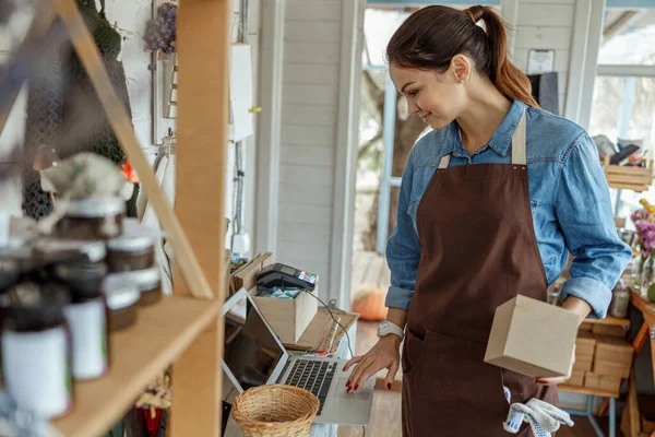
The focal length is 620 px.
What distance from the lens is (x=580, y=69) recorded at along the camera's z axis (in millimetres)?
3031

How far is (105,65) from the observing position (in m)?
1.25

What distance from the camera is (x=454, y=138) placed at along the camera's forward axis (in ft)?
4.98

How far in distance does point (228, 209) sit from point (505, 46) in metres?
1.63

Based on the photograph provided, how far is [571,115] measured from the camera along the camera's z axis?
3.08 m

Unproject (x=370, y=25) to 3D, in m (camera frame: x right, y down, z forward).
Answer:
(0.37, -1.64, 5.23)

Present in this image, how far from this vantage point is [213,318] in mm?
753

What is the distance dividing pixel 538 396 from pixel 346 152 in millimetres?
2001

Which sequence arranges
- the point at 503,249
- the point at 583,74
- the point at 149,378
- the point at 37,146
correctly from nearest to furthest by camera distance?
the point at 149,378 < the point at 37,146 < the point at 503,249 < the point at 583,74

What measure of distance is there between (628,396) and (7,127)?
10.2 ft

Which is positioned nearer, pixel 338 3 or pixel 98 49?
pixel 98 49

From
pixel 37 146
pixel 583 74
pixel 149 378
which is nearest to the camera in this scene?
pixel 149 378

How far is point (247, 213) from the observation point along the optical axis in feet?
10.6

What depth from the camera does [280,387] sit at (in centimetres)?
147

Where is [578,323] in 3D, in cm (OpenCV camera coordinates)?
(47, 20, 116)

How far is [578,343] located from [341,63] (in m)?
1.84

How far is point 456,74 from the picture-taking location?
139 centimetres

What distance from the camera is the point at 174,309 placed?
71 cm

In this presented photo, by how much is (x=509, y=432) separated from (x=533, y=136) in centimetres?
67

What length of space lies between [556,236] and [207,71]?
3.15 ft

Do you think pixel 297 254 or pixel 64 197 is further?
pixel 297 254

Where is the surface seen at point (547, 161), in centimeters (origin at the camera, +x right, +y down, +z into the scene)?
(49, -13, 137)

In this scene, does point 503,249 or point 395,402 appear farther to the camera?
point 395,402
